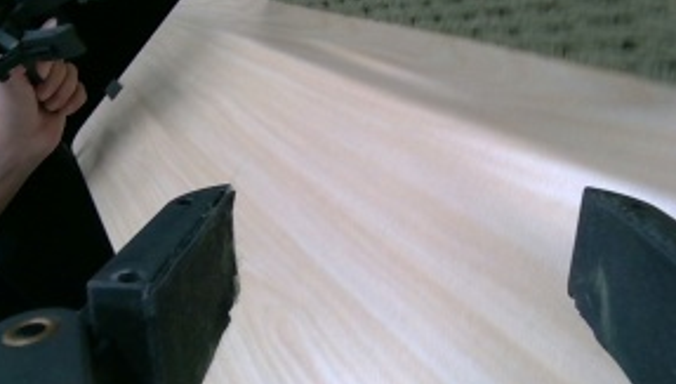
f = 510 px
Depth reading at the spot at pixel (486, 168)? about 21.9 cm
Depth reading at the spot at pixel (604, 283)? about 8.8 cm
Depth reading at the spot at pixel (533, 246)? about 18.9 cm
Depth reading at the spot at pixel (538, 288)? about 18.1 cm
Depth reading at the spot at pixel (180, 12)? about 61.8 cm
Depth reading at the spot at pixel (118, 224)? about 43.6 cm
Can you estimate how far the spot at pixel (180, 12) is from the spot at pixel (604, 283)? about 62.6 cm
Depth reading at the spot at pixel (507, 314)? about 18.4 cm
